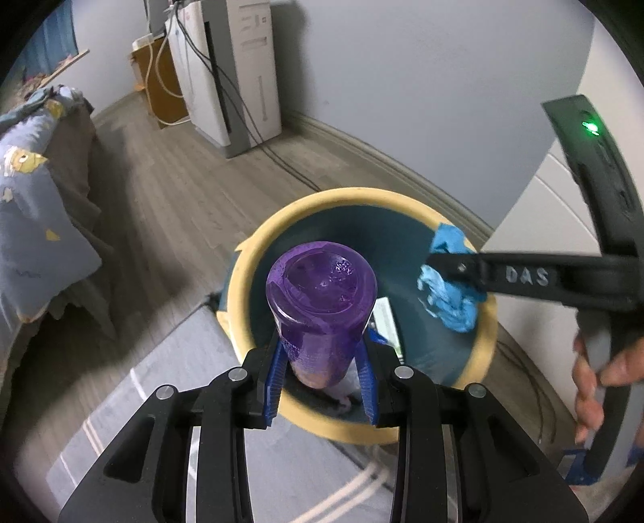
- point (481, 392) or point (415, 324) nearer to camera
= point (481, 392)
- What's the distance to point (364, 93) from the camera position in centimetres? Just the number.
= 53.4
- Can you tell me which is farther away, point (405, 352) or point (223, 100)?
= point (223, 100)
